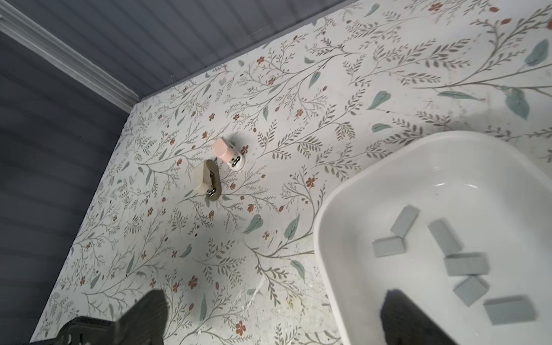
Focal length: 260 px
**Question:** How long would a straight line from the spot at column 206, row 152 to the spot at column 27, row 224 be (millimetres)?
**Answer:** 491mm

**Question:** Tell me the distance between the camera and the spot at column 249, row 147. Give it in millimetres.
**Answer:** 423mm

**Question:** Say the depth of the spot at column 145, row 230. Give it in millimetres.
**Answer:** 490mm

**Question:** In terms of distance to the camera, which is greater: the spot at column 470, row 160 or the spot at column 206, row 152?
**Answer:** the spot at column 206, row 152

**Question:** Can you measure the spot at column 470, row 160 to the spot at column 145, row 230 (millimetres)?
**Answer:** 504mm

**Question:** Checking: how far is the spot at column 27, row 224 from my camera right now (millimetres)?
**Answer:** 606mm

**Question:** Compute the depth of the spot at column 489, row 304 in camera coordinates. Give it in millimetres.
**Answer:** 198mm

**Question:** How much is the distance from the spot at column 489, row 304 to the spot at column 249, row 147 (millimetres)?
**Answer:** 331mm

